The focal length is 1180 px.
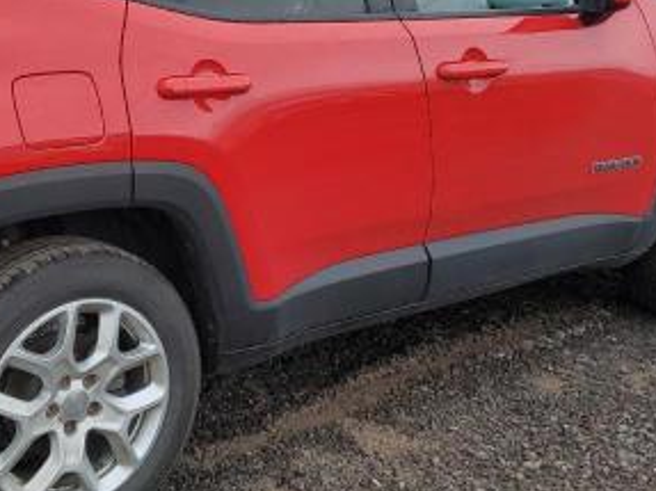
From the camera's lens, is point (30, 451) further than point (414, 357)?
No

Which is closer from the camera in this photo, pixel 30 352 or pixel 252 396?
pixel 30 352

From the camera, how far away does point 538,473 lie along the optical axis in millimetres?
3423

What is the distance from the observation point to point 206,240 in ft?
9.64

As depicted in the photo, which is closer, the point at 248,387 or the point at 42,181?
the point at 42,181

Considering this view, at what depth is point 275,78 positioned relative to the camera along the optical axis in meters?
3.00

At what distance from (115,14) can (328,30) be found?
0.68 m

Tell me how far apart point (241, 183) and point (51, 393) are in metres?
0.70

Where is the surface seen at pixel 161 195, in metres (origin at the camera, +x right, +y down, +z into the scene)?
(-0.40, -0.12, 2.80)

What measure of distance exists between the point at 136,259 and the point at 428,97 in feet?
3.38

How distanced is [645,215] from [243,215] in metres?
1.84

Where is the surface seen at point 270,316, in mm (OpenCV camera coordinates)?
(-153, 186, 3143)

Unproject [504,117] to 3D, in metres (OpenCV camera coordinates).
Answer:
(0.53, -0.39, 3.64)

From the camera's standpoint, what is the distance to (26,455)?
114 inches

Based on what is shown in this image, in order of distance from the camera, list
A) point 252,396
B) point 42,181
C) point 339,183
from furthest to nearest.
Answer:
point 252,396 → point 339,183 → point 42,181

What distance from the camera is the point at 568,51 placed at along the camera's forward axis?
3.83 meters

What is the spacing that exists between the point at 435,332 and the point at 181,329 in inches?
65.8

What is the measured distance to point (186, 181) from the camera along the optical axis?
2839 mm

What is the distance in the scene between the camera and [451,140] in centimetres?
349

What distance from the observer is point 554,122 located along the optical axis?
381 cm

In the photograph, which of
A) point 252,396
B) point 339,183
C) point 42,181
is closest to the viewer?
point 42,181

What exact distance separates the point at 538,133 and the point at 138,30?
1500 mm

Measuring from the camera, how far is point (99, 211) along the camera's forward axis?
2.89 m
